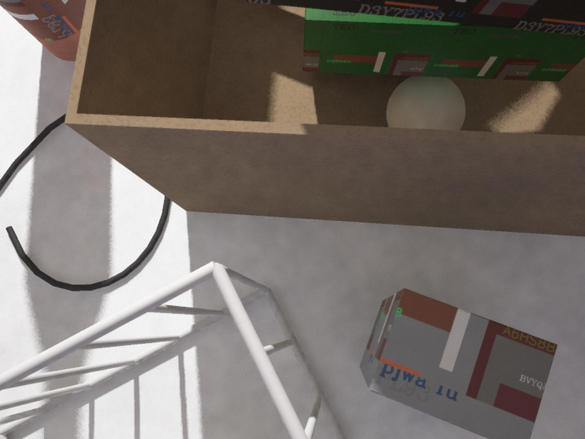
Operator: What distance separates the point at (545, 37) from the camera? Tell me briefly.
Robot: Roughly 351 millimeters from the viewpoint.
Operator: Along the viewing direction, how far away is the box at (457, 366)? Answer in a sentence.
Robot: That's 283 millimeters.
Operator: Distance, the box at (457, 366) to the ball at (426, 104)? Answer in a sentence.
Robot: That's roughly 220 millimeters.
Operator: I'd like the distance from the camera to the ball at (426, 104). Tell me briefly.
Robot: About 416 millimeters from the camera.
Operator: Can you estimate how far the point at (316, 380) is from the point at (393, 312)? Answer in a sentence.
Robot: They're about 159 millimeters apart.
